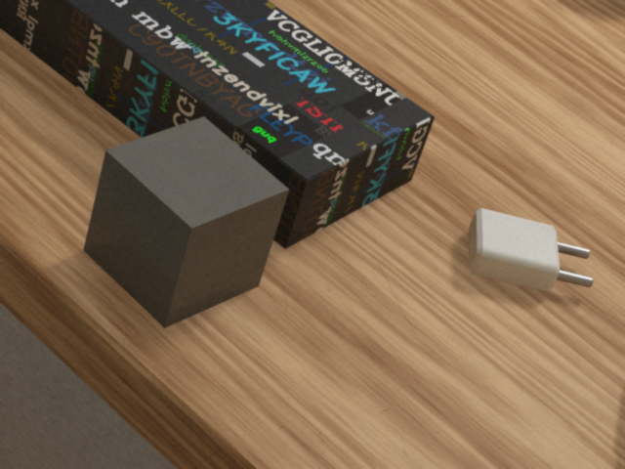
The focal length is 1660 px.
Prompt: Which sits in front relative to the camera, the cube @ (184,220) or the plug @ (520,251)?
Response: It's the cube.

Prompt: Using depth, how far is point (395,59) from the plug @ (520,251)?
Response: About 157 millimeters.

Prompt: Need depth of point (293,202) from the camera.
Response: Depth: 651 millimeters.

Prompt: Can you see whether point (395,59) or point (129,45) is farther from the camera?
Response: That would be point (395,59).

